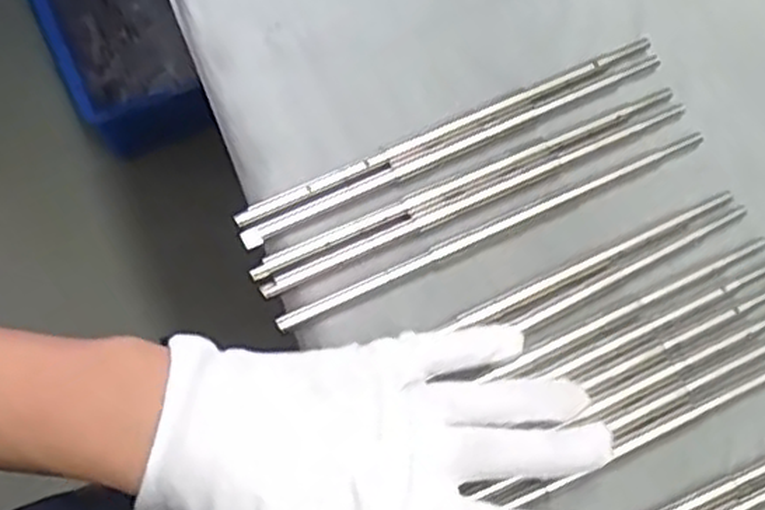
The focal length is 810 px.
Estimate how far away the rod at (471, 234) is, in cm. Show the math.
Edges: (278, 326), (698, 135)
Real size: about 20.4 cm
Size in the image = sqrt((698 - 278)^2 + (326 - 135)^2) = 461 px
Distance = focal length * real size / size in the image = 810 * 20.4 / 461 = 35.8 cm
